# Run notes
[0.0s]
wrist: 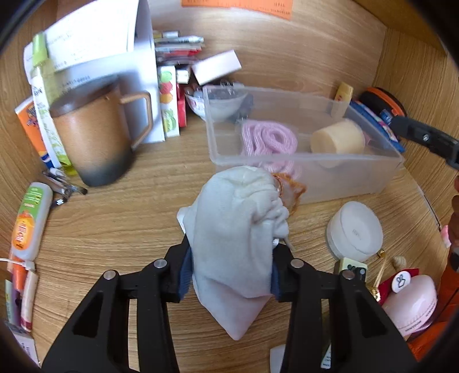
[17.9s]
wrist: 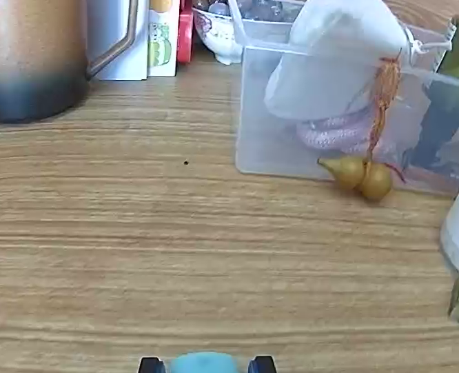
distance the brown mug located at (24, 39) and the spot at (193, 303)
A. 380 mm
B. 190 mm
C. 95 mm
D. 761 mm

B

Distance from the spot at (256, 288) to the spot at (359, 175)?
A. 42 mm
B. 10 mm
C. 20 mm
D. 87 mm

D

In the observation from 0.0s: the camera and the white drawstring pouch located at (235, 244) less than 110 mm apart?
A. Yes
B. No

A

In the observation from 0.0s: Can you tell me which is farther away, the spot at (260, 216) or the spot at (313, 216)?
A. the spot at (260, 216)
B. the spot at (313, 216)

B

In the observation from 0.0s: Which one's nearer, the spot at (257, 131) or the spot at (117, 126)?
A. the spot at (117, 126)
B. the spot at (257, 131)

A

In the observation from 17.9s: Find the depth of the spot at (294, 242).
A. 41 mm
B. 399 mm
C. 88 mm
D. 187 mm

D

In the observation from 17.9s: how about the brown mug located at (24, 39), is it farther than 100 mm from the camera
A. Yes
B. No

A

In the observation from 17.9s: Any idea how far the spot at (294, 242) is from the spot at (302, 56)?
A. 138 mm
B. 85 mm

B

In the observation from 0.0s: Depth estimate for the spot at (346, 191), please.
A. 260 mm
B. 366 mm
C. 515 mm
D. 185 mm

D

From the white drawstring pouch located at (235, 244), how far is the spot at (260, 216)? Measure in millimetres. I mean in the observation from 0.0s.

18 mm.

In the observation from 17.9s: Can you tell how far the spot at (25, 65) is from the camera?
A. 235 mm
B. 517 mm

A

